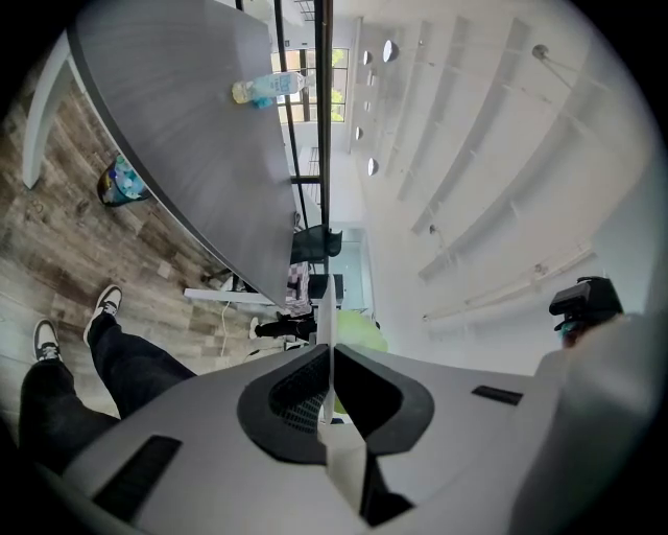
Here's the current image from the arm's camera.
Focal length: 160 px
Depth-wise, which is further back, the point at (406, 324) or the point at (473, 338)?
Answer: point at (406, 324)
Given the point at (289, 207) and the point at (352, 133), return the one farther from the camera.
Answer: point at (352, 133)
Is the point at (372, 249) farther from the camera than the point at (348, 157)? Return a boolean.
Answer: False
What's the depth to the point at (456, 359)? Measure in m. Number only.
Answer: 2.16
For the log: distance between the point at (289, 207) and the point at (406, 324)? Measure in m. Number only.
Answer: 3.94
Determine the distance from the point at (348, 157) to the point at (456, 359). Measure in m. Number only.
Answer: 7.00
